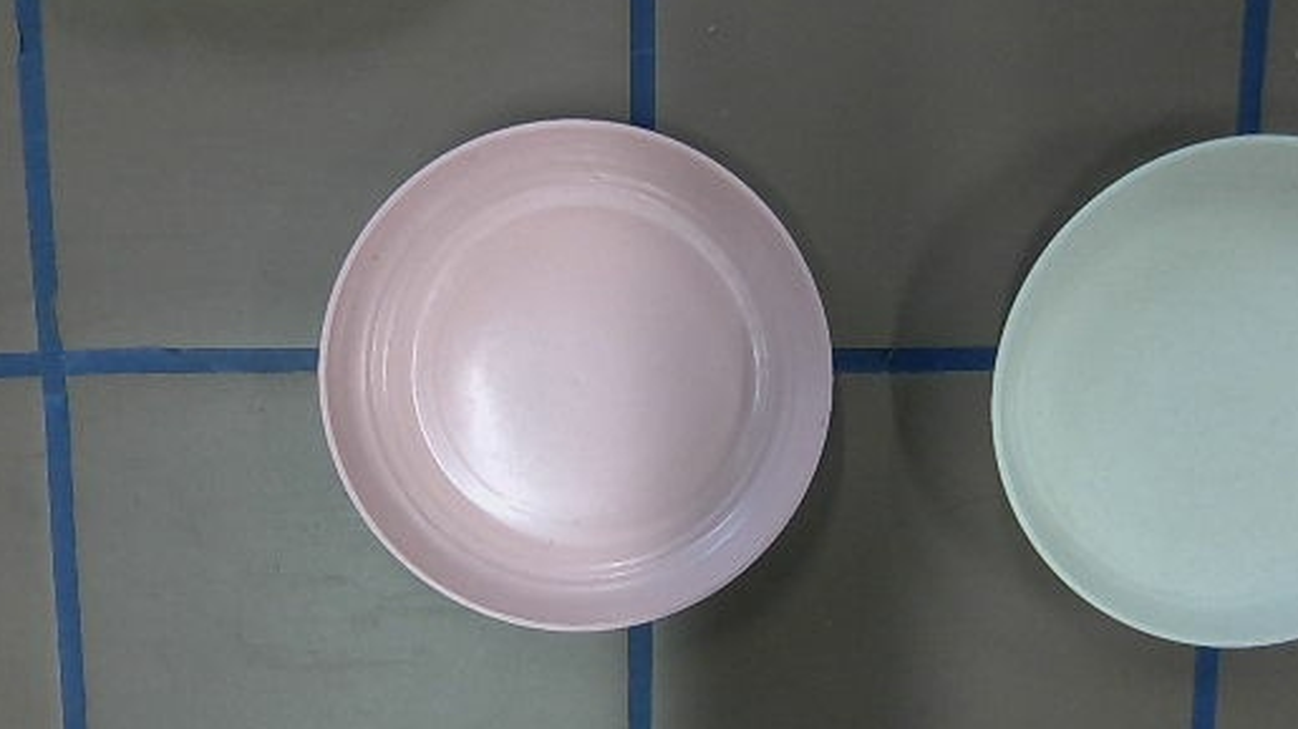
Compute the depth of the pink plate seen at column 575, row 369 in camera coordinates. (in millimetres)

481 mm.

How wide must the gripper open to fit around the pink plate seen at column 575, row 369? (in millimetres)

201 mm.

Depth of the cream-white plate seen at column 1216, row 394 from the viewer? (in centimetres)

47.7 cm.

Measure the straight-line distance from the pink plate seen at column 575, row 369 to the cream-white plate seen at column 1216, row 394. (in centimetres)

26.2 cm.

